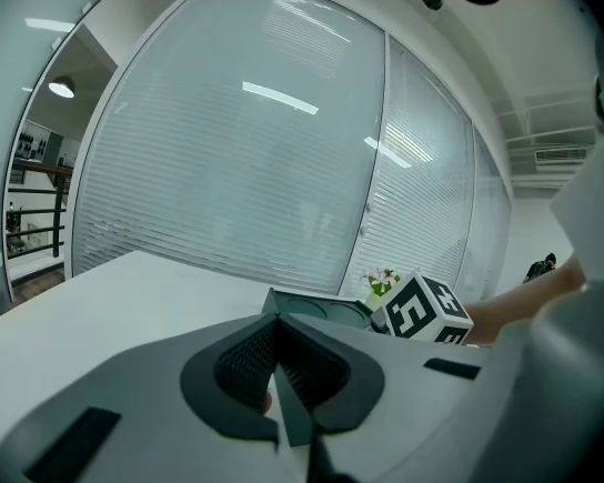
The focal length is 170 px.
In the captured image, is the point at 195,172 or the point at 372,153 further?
the point at 372,153

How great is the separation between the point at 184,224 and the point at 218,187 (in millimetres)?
170

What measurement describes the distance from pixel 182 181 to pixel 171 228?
0.161m

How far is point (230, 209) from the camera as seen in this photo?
0.510 m

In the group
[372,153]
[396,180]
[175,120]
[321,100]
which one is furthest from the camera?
[396,180]

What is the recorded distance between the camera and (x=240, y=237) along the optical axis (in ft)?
1.761

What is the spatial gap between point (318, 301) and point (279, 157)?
467 mm

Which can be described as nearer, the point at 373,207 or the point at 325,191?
the point at 325,191

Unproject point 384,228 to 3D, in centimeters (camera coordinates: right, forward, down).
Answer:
(37.0, 71.6, -5.6)

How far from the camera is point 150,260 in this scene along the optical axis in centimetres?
40.0

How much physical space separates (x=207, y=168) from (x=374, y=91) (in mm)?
819

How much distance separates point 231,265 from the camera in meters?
0.545

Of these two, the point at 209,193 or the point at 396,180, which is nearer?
the point at 209,193

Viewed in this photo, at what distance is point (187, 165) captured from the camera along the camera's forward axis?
1.436 ft

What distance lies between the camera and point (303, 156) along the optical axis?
1.806ft

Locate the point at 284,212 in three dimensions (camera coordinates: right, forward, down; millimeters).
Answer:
(-59, 568, -100)

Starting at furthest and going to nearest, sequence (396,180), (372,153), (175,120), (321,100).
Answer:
(396,180), (372,153), (321,100), (175,120)

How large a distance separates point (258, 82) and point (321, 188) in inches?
18.35

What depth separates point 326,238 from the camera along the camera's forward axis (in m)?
0.633

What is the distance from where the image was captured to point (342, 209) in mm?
632

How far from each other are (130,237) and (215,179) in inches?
14.88

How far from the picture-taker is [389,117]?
2.098 ft

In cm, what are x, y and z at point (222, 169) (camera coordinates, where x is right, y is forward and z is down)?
(-25.6, 47.7, -23.5)
